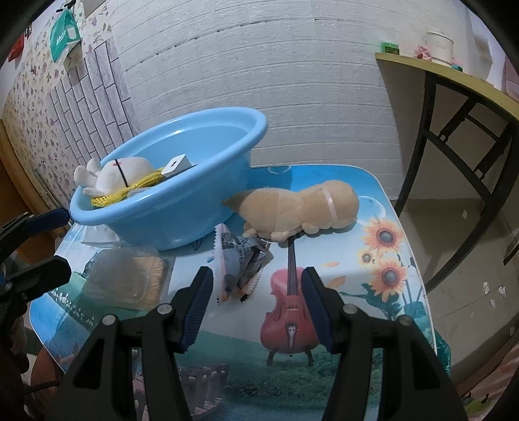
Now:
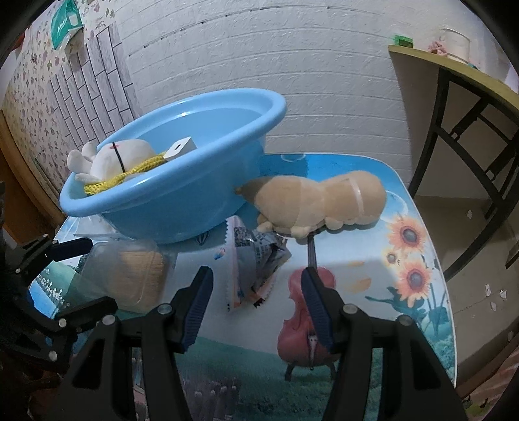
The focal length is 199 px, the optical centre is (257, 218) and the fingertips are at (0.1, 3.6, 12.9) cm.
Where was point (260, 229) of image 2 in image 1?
[246, 234]
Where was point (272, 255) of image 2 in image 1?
[254, 256]
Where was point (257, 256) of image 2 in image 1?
[240, 257]
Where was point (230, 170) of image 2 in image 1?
[220, 184]
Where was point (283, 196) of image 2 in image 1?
[263, 207]
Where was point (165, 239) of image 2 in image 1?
[164, 246]
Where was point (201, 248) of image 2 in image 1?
[196, 253]
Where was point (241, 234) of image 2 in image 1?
[227, 238]
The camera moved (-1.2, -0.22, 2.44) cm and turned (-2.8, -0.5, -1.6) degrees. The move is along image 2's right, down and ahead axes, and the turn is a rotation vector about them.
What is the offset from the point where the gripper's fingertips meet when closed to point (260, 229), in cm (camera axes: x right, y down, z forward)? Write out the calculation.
Match in image 1: (246, 234)
Lens distortion: small
Corrected for the turn = (246, 234) rotated by (2.8, 0.5, 1.6) degrees = (247, 224)
Disparity in x = 247 − 260 = -13 px
Pixels from centre = 247 − 257 = -10 px
Depth = (focal length × move right − pixels from centre × move ahead) / disparity = (199 × (-1.2) − (-10) × 2.44) / (-13) = (-238.8 − (-24.4)) / (-13) = -214.4 / (-13) = 16.5 cm
Right of the camera = (x − centre x) × depth / focal length = (260 − 257) × 16.5 / 199 = 0.2 cm
Down from the camera = (y − centre y) × depth / focal length = (229 − 218) × 16.5 / 199 = 0.9 cm
From the fingertips = (right, down, depth) − fingertips = (0.2, 0.9, 16.5) − (0.1, 3.6, 12.9) = (0.1, -2.7, 3.6) cm
Between the fingers? no
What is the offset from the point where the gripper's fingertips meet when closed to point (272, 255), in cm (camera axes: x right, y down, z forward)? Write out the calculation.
Match in image 1: (254, 256)
Lens distortion: small
Corrected for the turn = (254, 256) rotated by (2.8, 0.5, 1.6) degrees = (255, 246)
Disparity in x = 255 − 272 = -17 px
Pixels from centre = 255 − 257 = -2 px
Depth = (focal length × move right − pixels from centre × move ahead) / disparity = (199 × (-1.2) − (-2) × 2.44) / (-17) = (-238.8 − (-4.88)) / (-17) = -233.92 / (-17) = 13.8 cm
Right of the camera = (x − centre x) × depth / focal length = (272 − 257) × 13.8 / 199 = 1.0 cm
Down from the camera = (y − centre y) × depth / focal length = (255 − 218) × 13.8 / 199 = 2.6 cm
From the fingertips = (right, down, depth) − fingertips = (1.0, 2.6, 13.8) − (0.1, 3.6, 12.9) = (0.9, -1.0, 0.9) cm
Between the fingers? maybe
